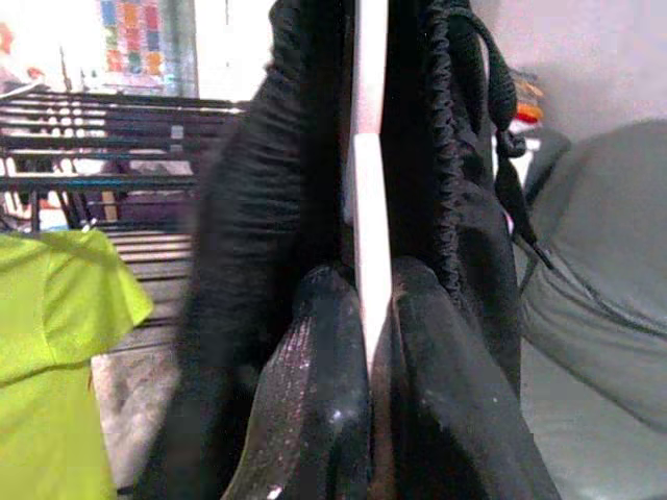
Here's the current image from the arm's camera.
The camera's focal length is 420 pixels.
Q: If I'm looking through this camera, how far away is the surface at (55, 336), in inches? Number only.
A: 21.0
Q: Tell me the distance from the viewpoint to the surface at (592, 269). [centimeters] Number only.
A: 86.8
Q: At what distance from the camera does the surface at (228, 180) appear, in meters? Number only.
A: 0.094
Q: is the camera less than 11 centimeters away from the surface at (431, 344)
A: Yes.
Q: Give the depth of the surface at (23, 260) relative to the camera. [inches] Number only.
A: 19.5
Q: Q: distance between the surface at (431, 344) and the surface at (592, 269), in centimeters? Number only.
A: 96.2
